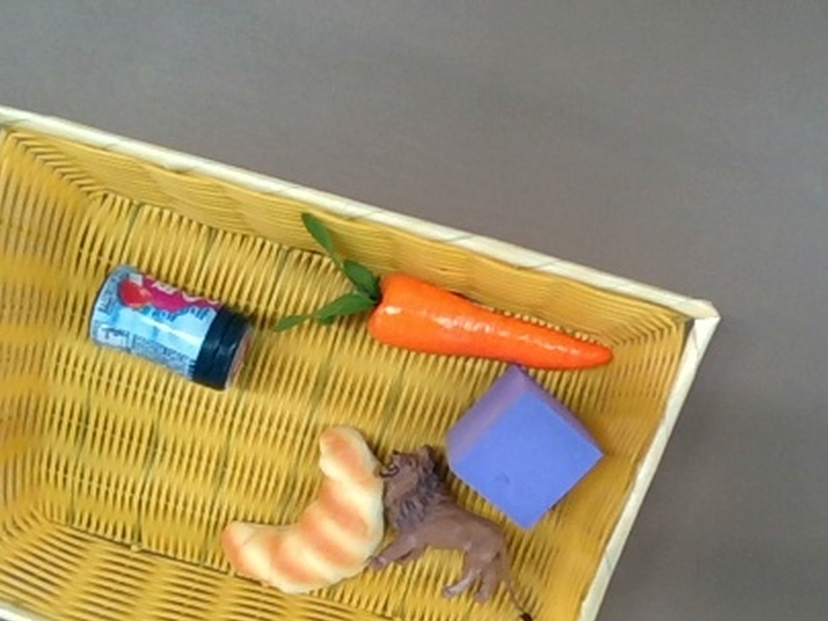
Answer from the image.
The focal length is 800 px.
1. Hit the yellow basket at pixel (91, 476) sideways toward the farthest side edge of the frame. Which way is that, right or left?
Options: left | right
right
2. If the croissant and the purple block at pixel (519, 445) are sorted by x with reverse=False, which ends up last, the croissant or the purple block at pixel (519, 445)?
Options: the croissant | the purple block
the purple block
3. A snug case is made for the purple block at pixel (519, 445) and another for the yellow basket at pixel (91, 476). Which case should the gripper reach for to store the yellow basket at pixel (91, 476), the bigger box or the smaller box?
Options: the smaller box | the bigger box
the bigger box
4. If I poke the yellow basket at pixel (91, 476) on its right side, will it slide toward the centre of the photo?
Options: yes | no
no
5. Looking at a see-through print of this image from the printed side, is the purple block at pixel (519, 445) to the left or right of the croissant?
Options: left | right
right
